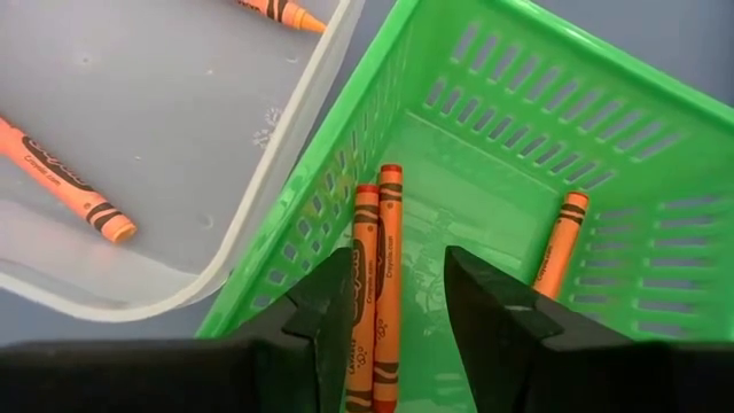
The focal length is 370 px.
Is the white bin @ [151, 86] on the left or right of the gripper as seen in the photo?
left
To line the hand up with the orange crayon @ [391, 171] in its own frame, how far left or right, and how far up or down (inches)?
0.1 in to the left / 0.8 in up
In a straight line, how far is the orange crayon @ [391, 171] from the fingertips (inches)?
approx. 1.6 in
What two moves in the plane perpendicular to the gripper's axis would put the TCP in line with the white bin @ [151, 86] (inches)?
3.6 in to the left / 1.9 in up
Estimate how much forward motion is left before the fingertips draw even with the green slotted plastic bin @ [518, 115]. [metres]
approx. 0.040 m
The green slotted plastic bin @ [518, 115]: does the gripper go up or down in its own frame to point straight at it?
up
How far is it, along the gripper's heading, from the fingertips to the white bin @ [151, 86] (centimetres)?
approx. 5.0 cm
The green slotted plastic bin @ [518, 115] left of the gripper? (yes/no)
no
